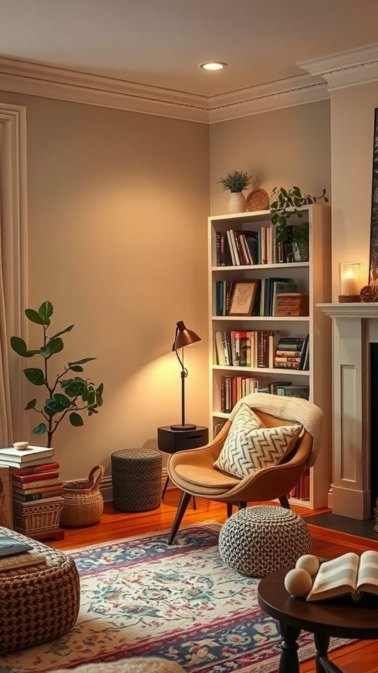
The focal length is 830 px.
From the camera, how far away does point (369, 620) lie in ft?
7.64

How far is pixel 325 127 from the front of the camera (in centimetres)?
523

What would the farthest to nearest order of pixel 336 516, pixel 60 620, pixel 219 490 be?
pixel 336 516 → pixel 219 490 → pixel 60 620

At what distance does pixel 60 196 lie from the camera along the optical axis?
520 centimetres

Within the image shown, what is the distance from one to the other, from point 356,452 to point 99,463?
5.48 feet

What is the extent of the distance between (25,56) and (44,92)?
1.02 ft

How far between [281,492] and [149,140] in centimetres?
270

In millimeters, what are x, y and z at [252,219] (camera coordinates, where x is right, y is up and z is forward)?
(433, 796, 5641)

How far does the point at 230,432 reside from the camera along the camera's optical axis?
4.60 meters

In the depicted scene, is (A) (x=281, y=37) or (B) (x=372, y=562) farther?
(A) (x=281, y=37)

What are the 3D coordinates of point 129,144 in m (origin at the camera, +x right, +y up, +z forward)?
(-0.40, 1.29, 5.54)

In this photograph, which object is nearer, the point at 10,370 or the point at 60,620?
the point at 60,620

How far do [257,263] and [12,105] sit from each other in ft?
6.06

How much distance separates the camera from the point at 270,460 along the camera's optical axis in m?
4.29

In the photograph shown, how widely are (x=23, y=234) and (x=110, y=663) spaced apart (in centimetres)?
278

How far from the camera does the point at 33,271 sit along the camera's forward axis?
199 inches

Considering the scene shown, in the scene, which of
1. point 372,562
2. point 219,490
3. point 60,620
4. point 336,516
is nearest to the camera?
point 372,562

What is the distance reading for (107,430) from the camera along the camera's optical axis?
544cm

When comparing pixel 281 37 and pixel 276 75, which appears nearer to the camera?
pixel 281 37

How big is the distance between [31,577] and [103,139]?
10.4ft

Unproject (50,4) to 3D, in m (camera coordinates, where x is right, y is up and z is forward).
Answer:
(-0.66, 1.58, 3.94)

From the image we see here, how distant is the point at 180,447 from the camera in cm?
529

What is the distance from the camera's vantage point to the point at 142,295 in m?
5.62
